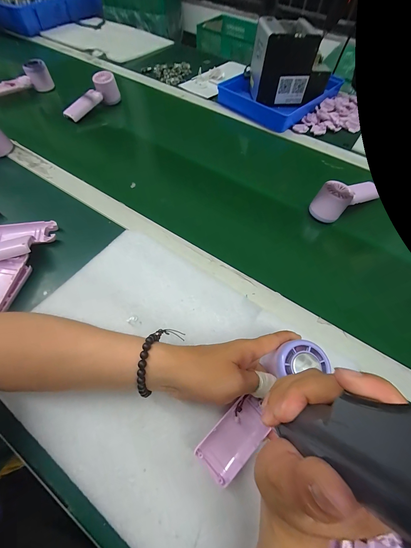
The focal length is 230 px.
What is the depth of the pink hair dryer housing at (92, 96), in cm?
60.1
